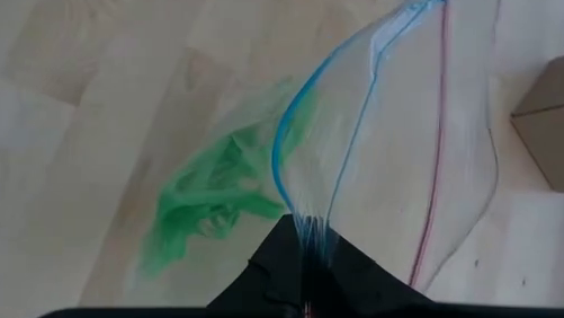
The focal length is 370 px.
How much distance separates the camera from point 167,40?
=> 238 millimeters
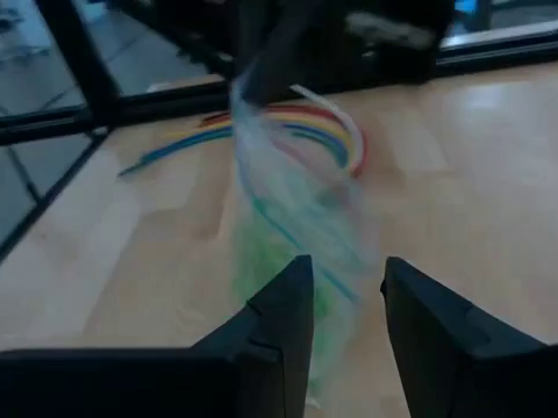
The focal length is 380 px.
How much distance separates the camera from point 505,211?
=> 283 millimeters
